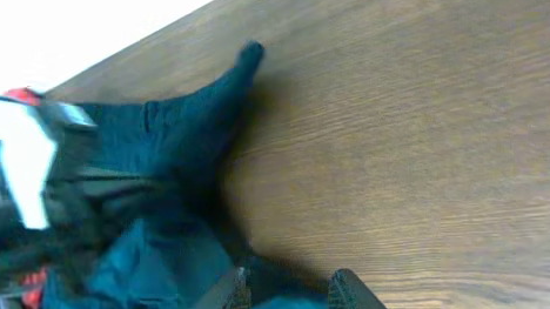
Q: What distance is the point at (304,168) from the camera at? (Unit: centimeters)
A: 42.8 cm.
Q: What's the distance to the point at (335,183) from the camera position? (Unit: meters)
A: 0.405 m.
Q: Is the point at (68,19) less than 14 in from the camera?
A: No.
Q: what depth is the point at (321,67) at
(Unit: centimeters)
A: 43.8 cm.
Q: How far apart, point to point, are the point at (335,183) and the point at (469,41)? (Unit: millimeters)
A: 190 mm.
